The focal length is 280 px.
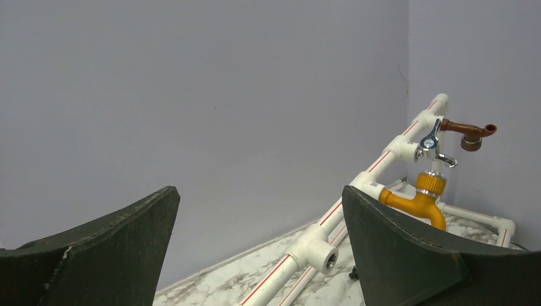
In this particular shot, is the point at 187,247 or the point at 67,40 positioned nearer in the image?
the point at 67,40

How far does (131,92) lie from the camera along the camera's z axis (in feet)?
1.98

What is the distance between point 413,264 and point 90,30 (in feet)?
2.18

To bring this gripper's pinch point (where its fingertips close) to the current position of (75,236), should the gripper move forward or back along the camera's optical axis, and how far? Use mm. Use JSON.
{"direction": "back", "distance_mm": 69}

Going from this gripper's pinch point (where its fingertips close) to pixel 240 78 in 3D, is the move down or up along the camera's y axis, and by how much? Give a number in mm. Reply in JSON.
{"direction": "up", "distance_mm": 212}

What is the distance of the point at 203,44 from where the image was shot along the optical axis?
622 millimetres

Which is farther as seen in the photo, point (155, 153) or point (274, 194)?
point (274, 194)

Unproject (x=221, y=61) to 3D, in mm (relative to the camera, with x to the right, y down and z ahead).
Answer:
(-121, -224, 650)

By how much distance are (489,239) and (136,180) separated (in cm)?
96.0

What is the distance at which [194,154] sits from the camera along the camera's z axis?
0.72 meters

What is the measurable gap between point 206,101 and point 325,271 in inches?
19.00

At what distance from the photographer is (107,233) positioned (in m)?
0.08

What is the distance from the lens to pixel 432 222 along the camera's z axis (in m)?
0.40

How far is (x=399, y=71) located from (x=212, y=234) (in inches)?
30.56

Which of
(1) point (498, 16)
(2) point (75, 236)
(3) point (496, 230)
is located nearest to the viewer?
(2) point (75, 236)

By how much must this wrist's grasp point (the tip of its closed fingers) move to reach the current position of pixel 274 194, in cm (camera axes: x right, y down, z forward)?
(1.2, 10.1, 71.9)

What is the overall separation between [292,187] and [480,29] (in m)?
0.64

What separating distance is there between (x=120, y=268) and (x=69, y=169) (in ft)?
2.19

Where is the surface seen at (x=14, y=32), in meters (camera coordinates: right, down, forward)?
(-0.468, -0.224, 0.496)

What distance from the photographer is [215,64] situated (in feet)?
2.13

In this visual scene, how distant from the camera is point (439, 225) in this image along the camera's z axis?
386mm

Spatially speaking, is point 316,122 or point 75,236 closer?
point 75,236

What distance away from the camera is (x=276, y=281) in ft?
1.11

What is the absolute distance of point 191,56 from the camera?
0.62m

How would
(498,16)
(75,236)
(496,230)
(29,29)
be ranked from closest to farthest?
(75,236)
(29,29)
(498,16)
(496,230)

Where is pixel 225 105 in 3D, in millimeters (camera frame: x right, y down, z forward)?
(-119, -128, 695)

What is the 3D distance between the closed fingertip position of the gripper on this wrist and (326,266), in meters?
0.26
